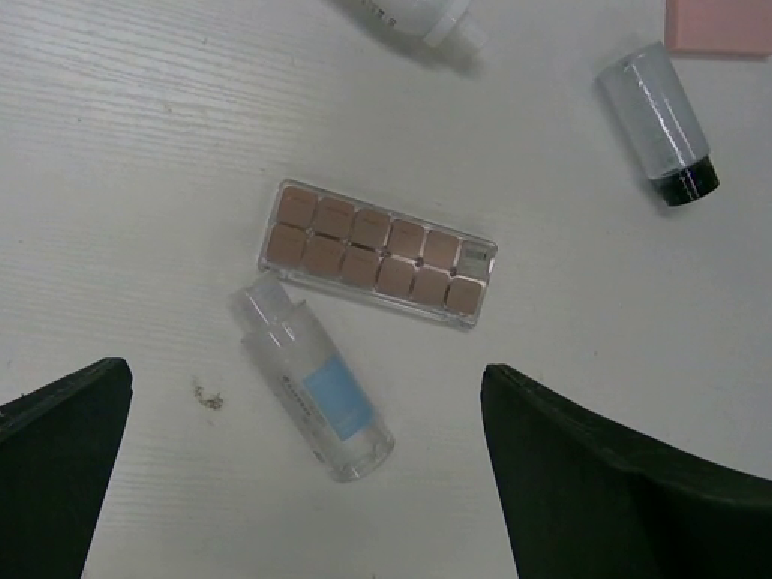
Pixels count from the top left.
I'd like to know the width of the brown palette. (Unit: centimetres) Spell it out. Five centimetres.
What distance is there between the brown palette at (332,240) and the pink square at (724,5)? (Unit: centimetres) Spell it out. Twenty-nine centimetres.
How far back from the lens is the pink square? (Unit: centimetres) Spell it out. Thirty-five centimetres.
